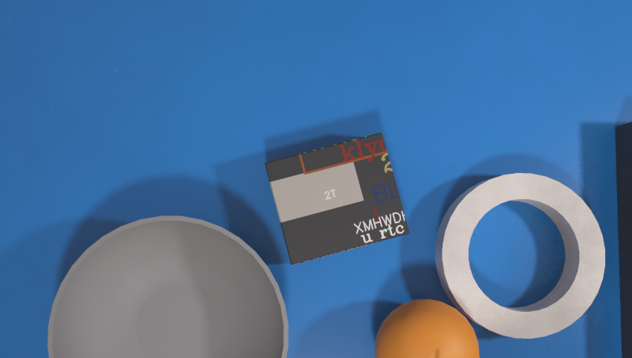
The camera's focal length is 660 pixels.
Question: How far does the camera sit from the box at (x=336, y=198)? [cm] No need to be exact.
Answer: 44

Question: How far does the camera sit from the point at (x=586, y=274)? [cm] No need to be exact.
Answer: 45

Question: How far does the camera sit from the point at (x=65, y=126)? [cm] No need to be exact.
Answer: 47

Question: How far does the camera sit from the point at (x=349, y=165)? [cm] No need to be exact.
Answer: 44

